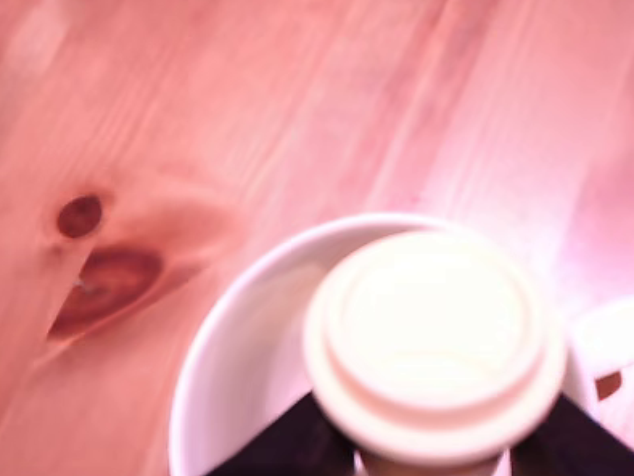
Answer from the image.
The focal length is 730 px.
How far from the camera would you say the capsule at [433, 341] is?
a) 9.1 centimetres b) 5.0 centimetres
a)
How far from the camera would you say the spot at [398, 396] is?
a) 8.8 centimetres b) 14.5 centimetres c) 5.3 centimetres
a)
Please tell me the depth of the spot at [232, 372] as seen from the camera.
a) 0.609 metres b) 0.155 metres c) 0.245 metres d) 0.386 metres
b)
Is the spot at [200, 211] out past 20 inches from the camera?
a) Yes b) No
b)
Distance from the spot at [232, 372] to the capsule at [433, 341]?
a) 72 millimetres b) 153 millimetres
a)
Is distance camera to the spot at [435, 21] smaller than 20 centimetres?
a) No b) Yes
a)
